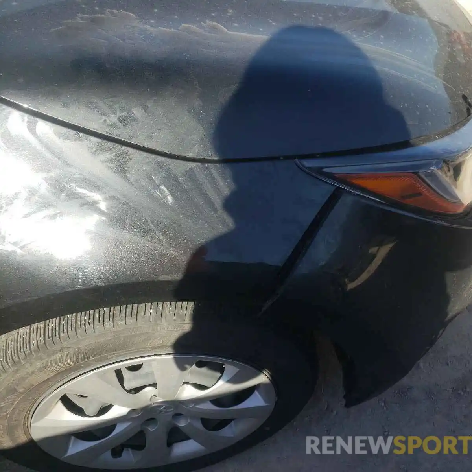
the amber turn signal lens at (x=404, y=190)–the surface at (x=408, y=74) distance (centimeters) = 23
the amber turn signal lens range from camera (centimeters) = 113
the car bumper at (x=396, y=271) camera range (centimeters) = 118
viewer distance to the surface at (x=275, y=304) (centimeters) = 115
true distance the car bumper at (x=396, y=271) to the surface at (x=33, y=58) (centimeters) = 68
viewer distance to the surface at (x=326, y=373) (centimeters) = 161
